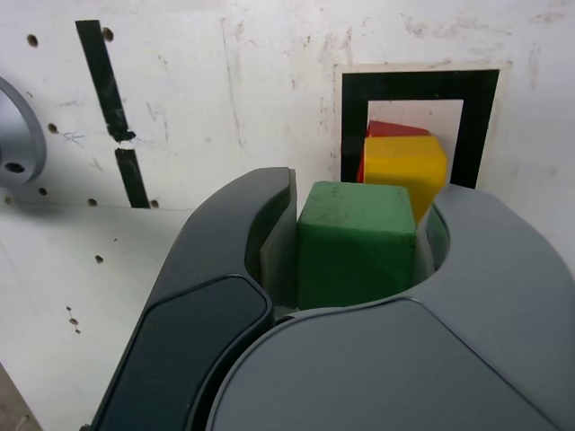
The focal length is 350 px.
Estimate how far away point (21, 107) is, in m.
0.284
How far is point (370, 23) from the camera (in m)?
0.212
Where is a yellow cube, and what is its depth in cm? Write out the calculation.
Pixel: (411, 162)
Edge pixels: (365, 179), (446, 179)
Size in the image = 446 - 365 = 81 px
True size ≈ 3.8 cm
Distance from the camera = focal length * true size / size in the image = 350 * 3.8 / 81 = 16.4 cm
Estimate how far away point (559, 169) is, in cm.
22.9
